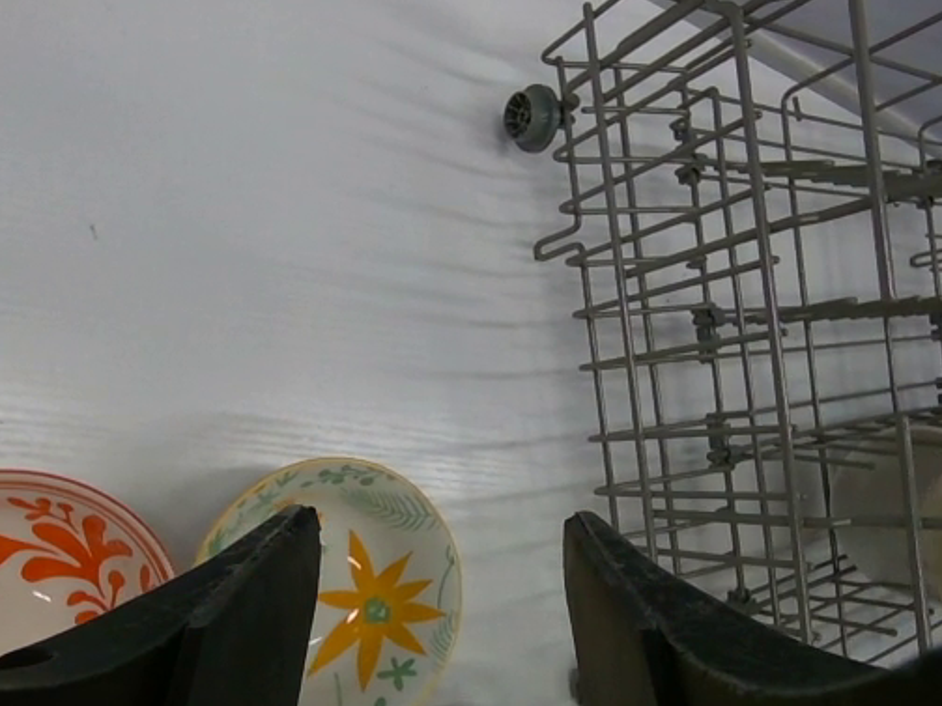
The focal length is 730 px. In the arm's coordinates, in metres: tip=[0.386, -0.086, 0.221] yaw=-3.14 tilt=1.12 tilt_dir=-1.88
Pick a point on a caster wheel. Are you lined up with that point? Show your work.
Caster wheel: pixel (531, 111)
Where the gripper would land, going straight down: (210, 530)
Offset right in the picture ≈ 0.148 m
Offset up in the picture ≈ 0.226 m
Picture right, in the arm's axes = (cos(yaw), sin(yaw)) = (cos(-3.14), sin(-3.14)) = (-1.000, -0.002)
Picture up, in the arm's axes = (-sin(yaw), cos(yaw)) = (0.002, -1.000)
Move = offset right * picture right + offset up * picture up = 0.148 * (-1.000, -0.002) + 0.226 * (0.002, -1.000) = (-0.148, -0.226) m
New position = tip + move = (0.386, -0.086) + (-0.148, -0.226) = (0.238, -0.312) m
Length of the move = sqrt((-0.148)^2 + (-0.226)^2) = 0.270 m
Lined up (within 0.02 m)? 0.270 >= 0.02, so no
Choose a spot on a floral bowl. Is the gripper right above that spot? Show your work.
Floral bowl: pixel (385, 617)
Where the gripper would land, going straight down: (210, 530)
Offset right in the picture ≈ 0.078 m
Offset up in the picture ≈ -0.040 m
Picture right, in the arm's axes = (cos(yaw), sin(yaw)) = (cos(-3.14), sin(-3.14)) = (-1.000, -0.002)
Picture up, in the arm's axes = (-sin(yaw), cos(yaw)) = (0.002, -1.000)
Move = offset right * picture right + offset up * picture up = 0.078 * (-1.000, -0.002) + (-0.040) * (0.002, -1.000) = (-0.078, 0.040) m
New position = tip + move = (0.386, -0.086) + (-0.078, 0.040) = (0.308, -0.046) m
Length of the move = sqrt((-0.078)^2 + 0.040^2) = 0.088 m
Lined up (within 0.02 m)? 0.088 >= 0.02, so no
